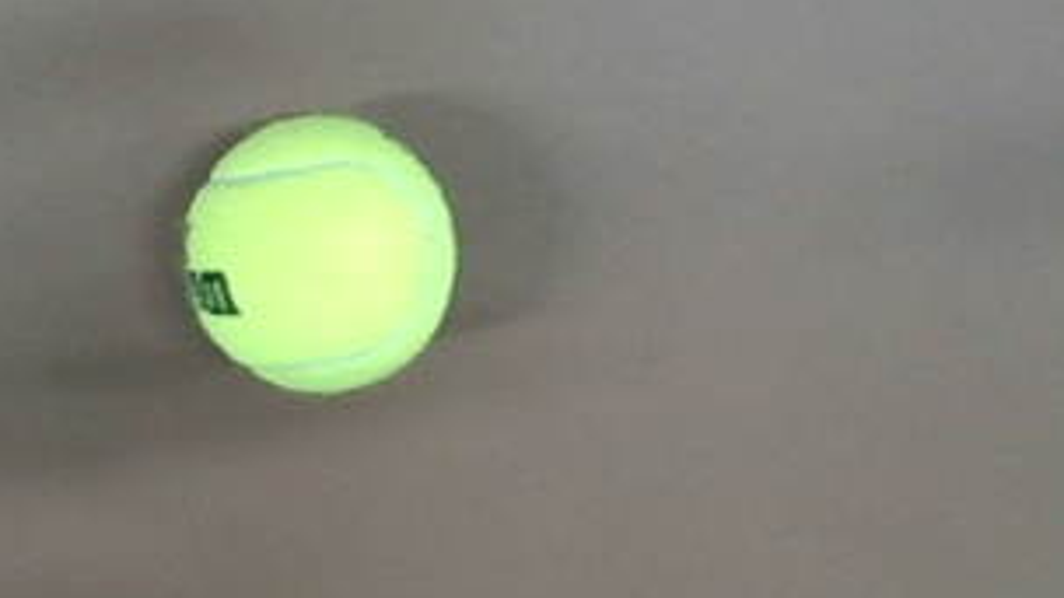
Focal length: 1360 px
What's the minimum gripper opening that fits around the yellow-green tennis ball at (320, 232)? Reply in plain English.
About 6.3 centimeters, judging by the image.
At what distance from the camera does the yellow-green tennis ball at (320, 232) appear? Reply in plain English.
It's 30.7 centimeters away.
